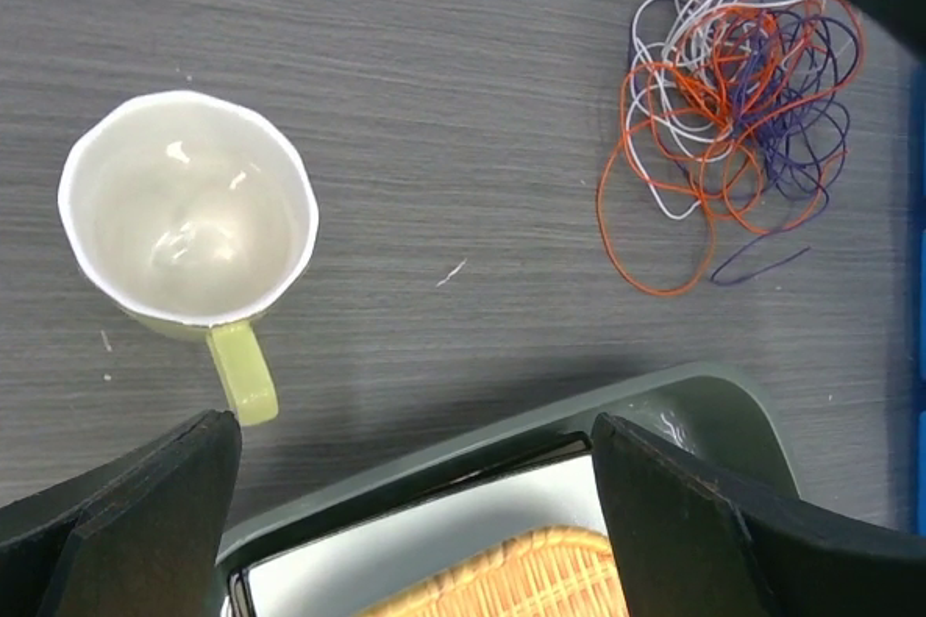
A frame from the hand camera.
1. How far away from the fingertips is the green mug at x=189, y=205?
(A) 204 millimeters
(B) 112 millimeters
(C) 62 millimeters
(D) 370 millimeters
A
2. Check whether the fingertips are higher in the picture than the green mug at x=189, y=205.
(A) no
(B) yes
A
